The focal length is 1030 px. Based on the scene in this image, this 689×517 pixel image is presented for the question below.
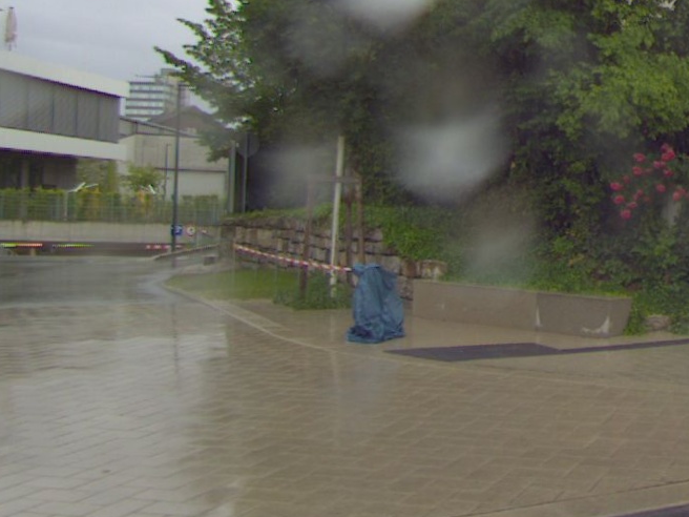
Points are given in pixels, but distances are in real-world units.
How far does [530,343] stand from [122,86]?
69783 millimetres

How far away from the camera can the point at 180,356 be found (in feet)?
30.6

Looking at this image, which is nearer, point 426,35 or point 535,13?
point 535,13

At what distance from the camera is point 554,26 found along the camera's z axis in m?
11.8

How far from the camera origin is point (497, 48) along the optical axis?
1444 cm

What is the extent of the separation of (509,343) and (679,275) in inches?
111

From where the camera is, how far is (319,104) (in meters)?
14.1

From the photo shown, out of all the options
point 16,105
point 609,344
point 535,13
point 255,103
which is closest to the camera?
point 609,344

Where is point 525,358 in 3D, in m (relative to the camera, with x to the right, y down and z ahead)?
(2.26, 1.23, 12.96)

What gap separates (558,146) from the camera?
12.6 metres

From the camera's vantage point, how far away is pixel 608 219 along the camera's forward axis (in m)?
13.2

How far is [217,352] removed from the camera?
9.56 meters

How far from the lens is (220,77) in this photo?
83.0ft

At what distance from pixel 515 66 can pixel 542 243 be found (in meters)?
2.51

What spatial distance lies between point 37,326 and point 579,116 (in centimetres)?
629

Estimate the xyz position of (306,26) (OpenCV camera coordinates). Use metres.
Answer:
(-0.46, -2.85, 13.61)

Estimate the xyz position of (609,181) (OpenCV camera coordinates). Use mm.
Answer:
(3155, -879, 12138)

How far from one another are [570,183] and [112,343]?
5.48 meters

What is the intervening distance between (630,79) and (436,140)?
590 centimetres

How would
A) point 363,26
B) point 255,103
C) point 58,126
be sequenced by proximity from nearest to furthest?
point 363,26 → point 255,103 → point 58,126

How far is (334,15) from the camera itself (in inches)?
537

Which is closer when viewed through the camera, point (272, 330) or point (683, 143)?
point (272, 330)

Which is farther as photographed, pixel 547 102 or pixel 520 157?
pixel 520 157
